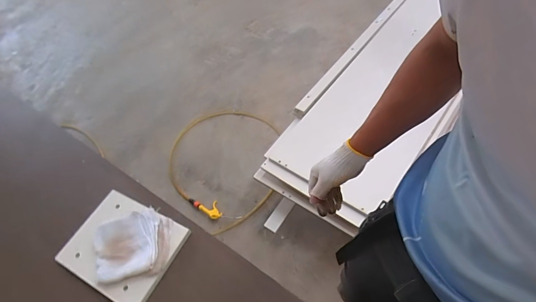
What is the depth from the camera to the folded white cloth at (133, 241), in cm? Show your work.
Edges: (93, 244), (169, 244)
Physical size parallel to the image plane ≈ 18.2 cm
Size in the image = 169 - 93 = 76 px
Focal length ≈ 320 px
Depth = focal length * physical size / size in the image = 320 * 18.2 / 76 = 76.6 cm
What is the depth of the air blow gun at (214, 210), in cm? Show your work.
Edges: (188, 199), (241, 217)
Physical size parallel to the image plane ≈ 27.0 cm
Size in the image = sqrt((241 - 188)^2 + (217 - 199)^2) = 56 px
Depth = focal length * physical size / size in the image = 320 * 27.0 / 56 = 154.3 cm
